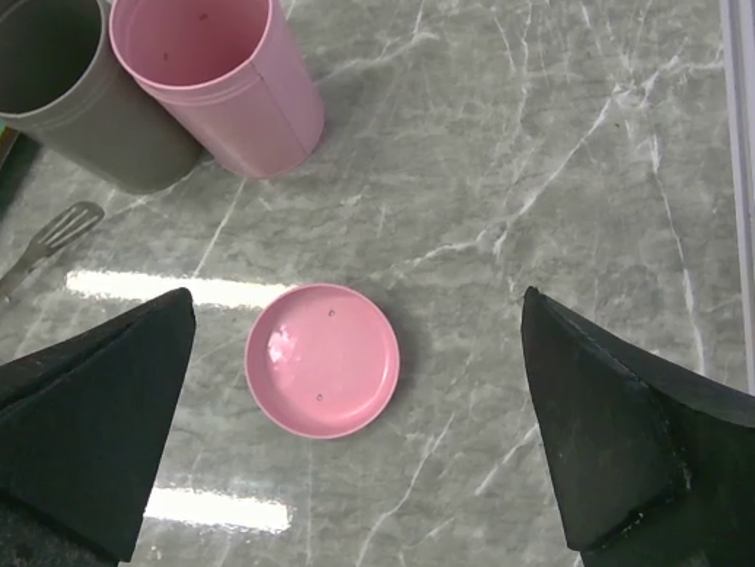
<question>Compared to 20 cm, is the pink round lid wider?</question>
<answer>no</answer>
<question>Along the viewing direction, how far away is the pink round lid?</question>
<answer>around 43.5 cm</answer>
